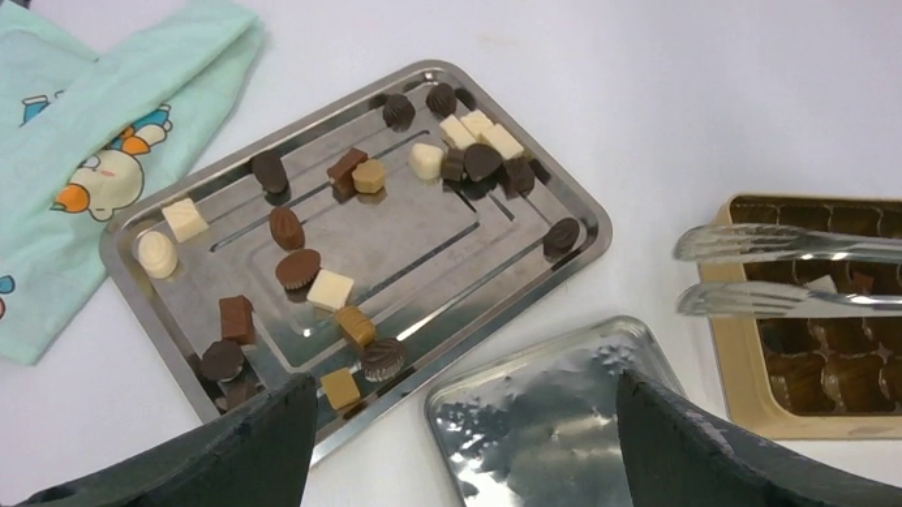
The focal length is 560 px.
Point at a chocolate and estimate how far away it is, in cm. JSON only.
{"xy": [286, 226], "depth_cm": 44.0}
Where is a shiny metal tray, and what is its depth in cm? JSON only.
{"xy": [523, 417], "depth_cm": 40.4}
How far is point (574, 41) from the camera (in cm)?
57.5
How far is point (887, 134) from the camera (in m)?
0.551
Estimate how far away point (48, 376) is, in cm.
39.3
